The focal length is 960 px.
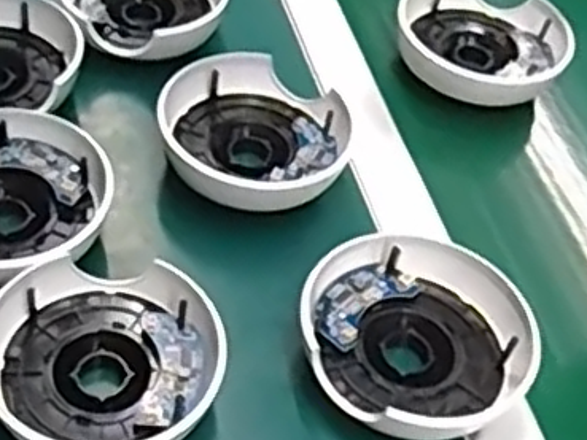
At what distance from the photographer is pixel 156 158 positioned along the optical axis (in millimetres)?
601

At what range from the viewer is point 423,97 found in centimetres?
70.7

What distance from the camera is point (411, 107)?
27.62 inches

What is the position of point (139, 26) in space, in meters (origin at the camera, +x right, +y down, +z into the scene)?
(-0.110, -0.137, 0.674)

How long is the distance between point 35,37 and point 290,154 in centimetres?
20.3

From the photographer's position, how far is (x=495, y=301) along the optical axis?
1.748 feet

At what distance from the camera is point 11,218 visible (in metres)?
0.542

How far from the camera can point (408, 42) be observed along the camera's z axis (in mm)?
687

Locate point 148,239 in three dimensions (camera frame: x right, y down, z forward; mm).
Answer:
(-88, 12, 570)

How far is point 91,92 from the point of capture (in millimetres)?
641

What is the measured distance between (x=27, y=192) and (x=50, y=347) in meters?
0.108

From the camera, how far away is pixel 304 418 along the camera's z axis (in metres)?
0.488

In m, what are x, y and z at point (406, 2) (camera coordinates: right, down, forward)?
(0.078, -0.155, 0.700)

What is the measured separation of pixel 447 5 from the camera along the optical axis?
721 millimetres

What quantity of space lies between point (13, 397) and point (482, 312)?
25.3 centimetres

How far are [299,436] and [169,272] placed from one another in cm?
10.7

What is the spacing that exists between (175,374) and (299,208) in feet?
0.495
